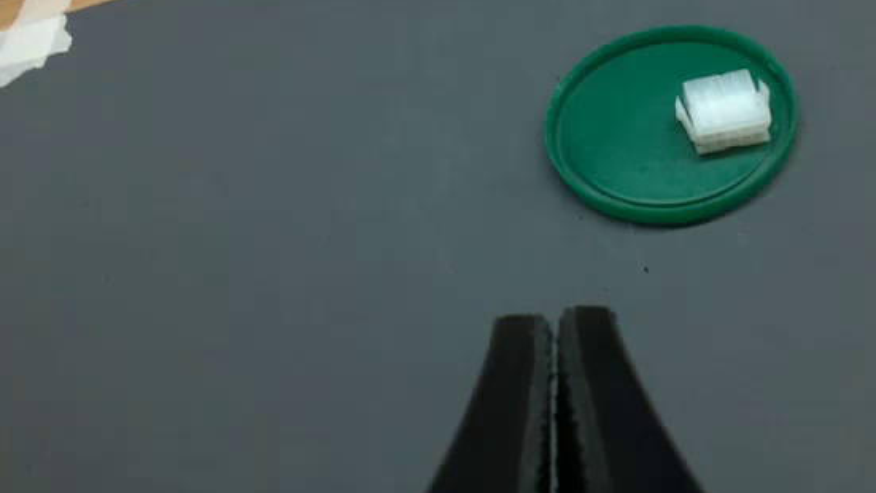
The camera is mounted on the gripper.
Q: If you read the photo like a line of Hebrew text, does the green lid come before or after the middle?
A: before
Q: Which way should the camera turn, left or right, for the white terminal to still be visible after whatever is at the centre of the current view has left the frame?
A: right
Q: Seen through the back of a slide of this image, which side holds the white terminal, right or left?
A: left
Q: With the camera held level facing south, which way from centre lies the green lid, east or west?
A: west
